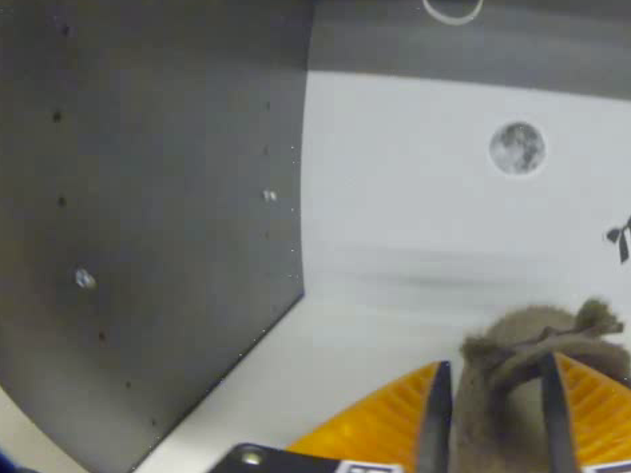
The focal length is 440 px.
Does the surface at 357,425 appear closer to the camera than the surface at 548,32 in this picture? Write 1 for yes and 0 for no.
1
Which of these is closer to the viewer: the surface at 372,34 or the surface at 370,416?
surface at 370,416
Tell me the distance between the camera and the surface at 535,8. Use centimetres. Roughly is fine. Number only.
13
